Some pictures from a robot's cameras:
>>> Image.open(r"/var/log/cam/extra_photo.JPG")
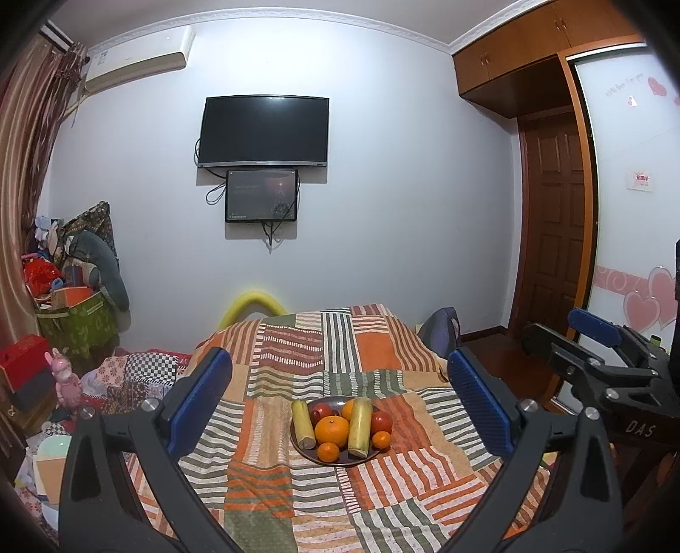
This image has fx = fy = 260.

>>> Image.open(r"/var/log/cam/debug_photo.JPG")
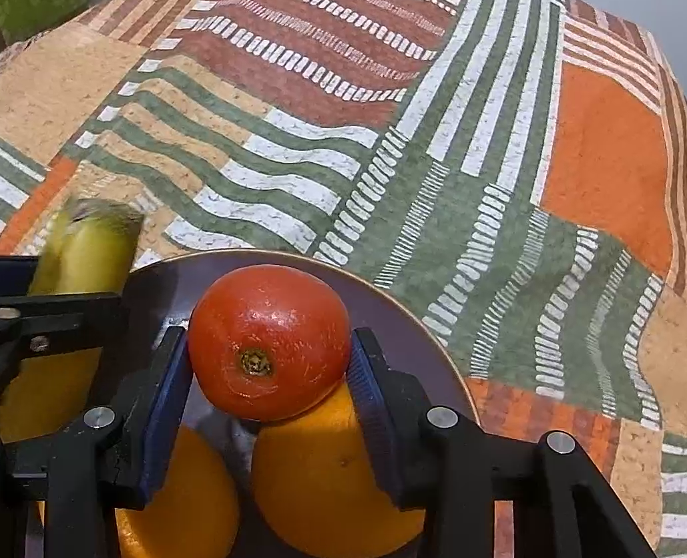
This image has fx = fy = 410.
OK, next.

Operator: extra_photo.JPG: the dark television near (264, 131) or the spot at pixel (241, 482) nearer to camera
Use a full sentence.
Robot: In the comparison between the dark television near (264, 131) and the spot at pixel (241, 482), the closer to the camera is the spot at pixel (241, 482).
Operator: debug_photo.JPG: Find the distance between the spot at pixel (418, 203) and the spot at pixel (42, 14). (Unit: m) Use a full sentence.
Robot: The actual distance between the spot at pixel (418, 203) and the spot at pixel (42, 14) is close to 1.40 m.
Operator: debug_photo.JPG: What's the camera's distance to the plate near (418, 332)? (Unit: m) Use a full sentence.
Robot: The distance from the camera to the plate near (418, 332) is 0.16 m.
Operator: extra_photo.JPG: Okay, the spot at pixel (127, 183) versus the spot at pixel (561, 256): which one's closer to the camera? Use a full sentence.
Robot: Between the spot at pixel (127, 183) and the spot at pixel (561, 256), the one that comes first in depth is the spot at pixel (127, 183).
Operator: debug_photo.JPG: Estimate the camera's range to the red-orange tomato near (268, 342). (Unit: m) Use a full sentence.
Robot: From where the picture was taken, the red-orange tomato near (268, 342) is about 0.10 m away.
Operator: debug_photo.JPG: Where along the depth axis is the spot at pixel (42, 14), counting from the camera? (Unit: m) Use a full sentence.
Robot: The depth of the spot at pixel (42, 14) is 0.84 m.
